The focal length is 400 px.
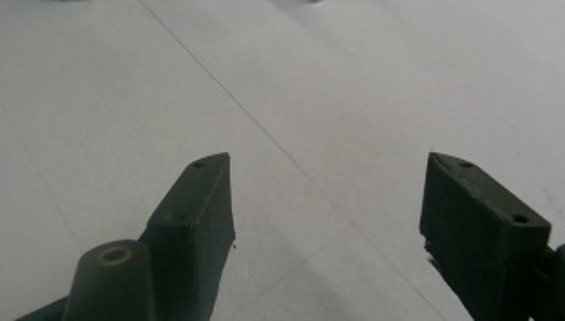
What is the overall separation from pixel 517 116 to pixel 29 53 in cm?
26.1

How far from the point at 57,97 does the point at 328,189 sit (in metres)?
0.14

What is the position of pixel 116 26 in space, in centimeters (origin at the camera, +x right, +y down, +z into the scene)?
(-9.4, -7.6, 22.5)

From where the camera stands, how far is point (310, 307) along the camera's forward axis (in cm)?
14.5

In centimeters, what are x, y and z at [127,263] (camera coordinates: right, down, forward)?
(-2.5, 1.7, 6.5)

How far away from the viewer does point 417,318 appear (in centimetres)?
14.6

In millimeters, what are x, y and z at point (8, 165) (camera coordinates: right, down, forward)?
(-116, 2, 169)

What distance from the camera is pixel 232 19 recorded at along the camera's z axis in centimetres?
23.7

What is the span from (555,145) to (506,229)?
0.17 meters

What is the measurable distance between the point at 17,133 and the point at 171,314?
5.86 inches

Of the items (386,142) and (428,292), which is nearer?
(428,292)

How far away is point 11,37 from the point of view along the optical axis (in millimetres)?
213

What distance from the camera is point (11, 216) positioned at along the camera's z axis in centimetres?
15.6

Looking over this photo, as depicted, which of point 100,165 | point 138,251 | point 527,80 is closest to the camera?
point 138,251

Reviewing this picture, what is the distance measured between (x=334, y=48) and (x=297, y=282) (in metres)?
0.14

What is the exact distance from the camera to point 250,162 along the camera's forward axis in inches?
7.07

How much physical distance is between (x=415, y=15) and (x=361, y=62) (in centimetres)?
6.5

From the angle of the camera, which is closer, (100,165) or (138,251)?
(138,251)

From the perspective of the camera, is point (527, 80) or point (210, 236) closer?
point (210, 236)

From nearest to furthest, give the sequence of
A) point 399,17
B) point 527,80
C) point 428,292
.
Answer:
point 428,292, point 527,80, point 399,17

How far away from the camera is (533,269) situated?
6.7 cm

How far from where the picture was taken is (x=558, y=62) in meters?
0.24

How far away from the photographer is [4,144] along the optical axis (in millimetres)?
175
